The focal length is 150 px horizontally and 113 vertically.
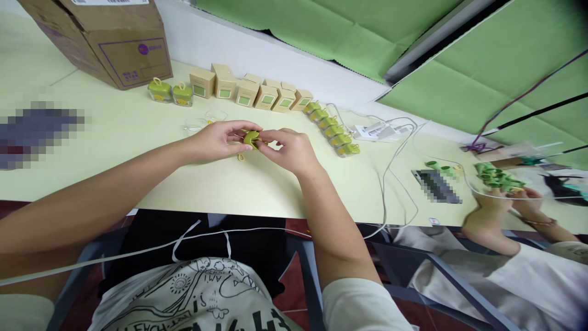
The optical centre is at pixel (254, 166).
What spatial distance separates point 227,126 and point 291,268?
0.551 meters

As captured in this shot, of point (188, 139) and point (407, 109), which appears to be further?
point (407, 109)

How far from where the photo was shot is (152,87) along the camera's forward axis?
1.094ft

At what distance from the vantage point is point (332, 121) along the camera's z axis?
1.543 ft

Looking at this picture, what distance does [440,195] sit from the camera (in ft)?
1.858

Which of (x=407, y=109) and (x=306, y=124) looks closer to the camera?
(x=306, y=124)

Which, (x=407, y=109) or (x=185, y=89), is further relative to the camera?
(x=407, y=109)

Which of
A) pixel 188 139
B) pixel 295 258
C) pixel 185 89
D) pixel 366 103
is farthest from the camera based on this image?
pixel 366 103

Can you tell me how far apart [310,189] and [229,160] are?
0.189 metres

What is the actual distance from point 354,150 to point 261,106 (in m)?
0.327

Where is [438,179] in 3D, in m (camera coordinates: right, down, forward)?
(0.728, 0.070, 0.575)

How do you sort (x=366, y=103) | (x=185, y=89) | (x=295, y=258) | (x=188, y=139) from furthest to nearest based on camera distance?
1. (x=366, y=103)
2. (x=295, y=258)
3. (x=185, y=89)
4. (x=188, y=139)

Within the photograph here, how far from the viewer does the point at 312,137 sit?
18.26 inches

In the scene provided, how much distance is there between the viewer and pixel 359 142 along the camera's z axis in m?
0.527

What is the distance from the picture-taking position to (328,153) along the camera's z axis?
1.457ft

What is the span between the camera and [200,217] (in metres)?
0.465

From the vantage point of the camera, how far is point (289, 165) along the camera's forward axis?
25.7 centimetres

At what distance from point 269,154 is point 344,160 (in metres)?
0.303

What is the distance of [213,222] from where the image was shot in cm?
52.9

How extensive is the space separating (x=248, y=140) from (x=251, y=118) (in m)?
0.190

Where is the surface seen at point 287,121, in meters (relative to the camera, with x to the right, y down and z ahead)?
(0.109, -0.187, 0.466)

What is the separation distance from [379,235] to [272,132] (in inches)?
35.45

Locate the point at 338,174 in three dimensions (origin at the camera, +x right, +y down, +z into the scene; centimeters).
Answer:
(24.4, 3.2, 41.5)
